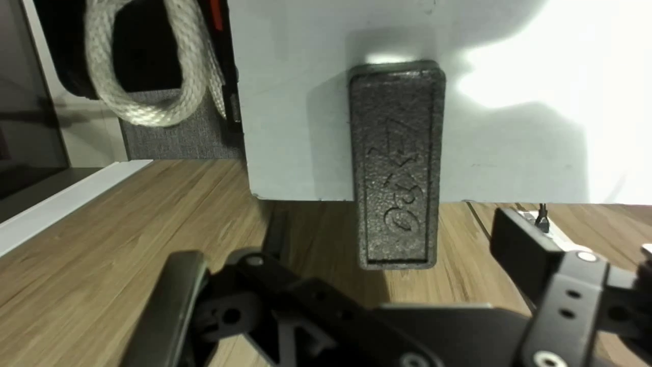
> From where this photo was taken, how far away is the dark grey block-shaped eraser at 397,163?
The dark grey block-shaped eraser at 397,163 sits about 0.213 metres away.
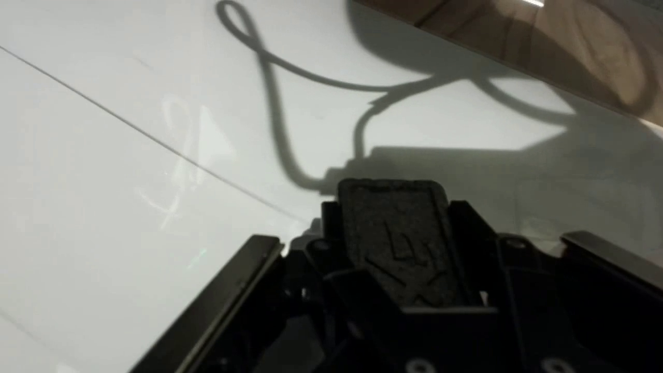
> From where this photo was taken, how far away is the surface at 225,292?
The surface at 225,292 sits about 0.099 metres away.
